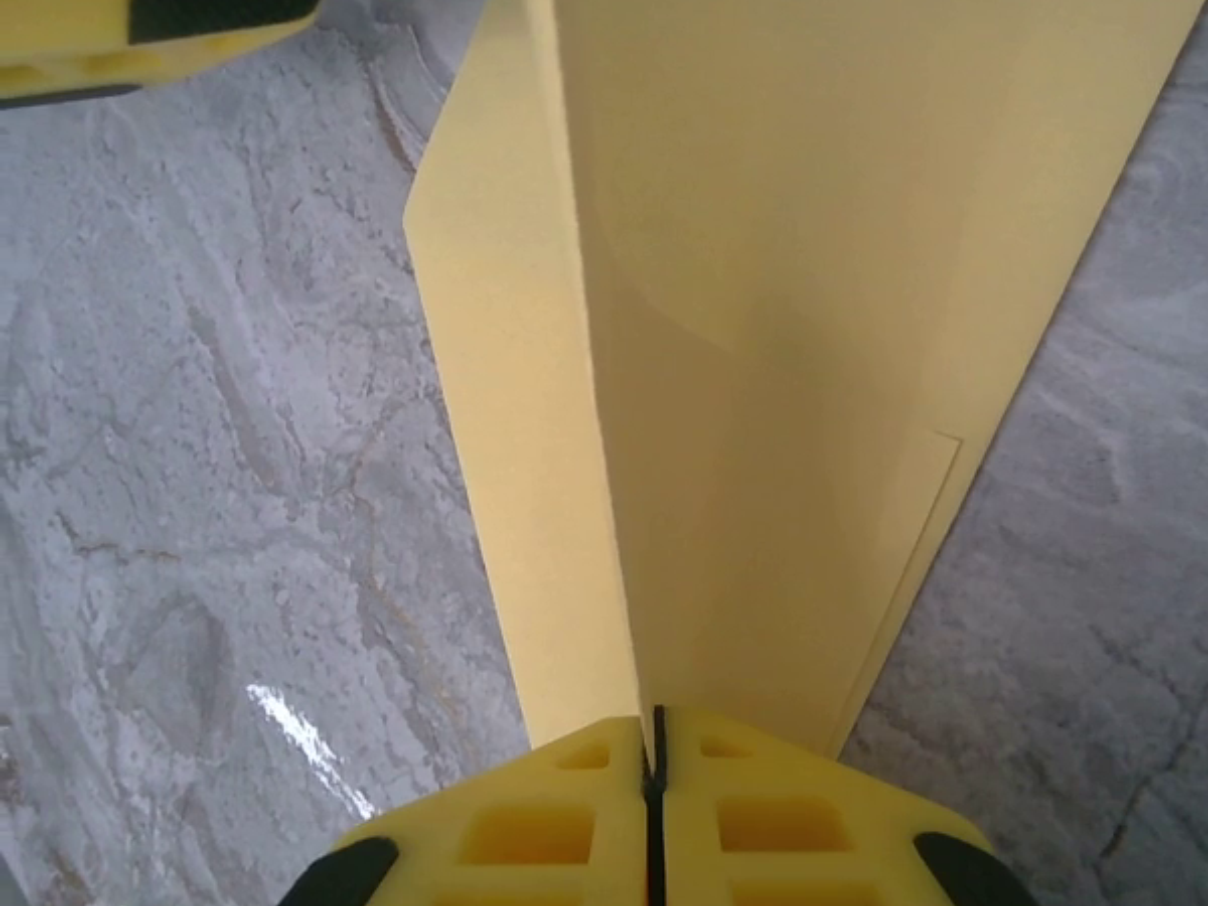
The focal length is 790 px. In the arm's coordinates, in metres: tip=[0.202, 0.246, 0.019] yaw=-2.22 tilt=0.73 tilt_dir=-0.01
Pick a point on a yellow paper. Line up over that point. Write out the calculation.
Yellow paper: pixel (749, 226)
Spot straight below the gripper: (682, 738)
Gap right in the picture ≈ 0.013 m
Gap up in the picture ≈ 0.064 m
Picture right, in the arm's axes = (cos(yaw), sin(yaw)) = (cos(-2.22), sin(-2.22)) = (-0.605, -0.797)
Picture up, in the arm's axes = (-sin(yaw), cos(yaw)) = (0.797, -0.605)
Move = gap right × picture right + gap up × picture up = 0.013 × (-0.605, -0.797) + 0.064 × (0.797, -0.605) = (0.043, -0.049) m
New position = tip + move = (0.202, 0.246) + (0.043, -0.049) = (0.245, 0.197) m
Distance to move = √(0.043² + (-0.049)²) = 0.065 m
Lined up already (within 0.02 m)? 0.065 ≥ 0.02, so no
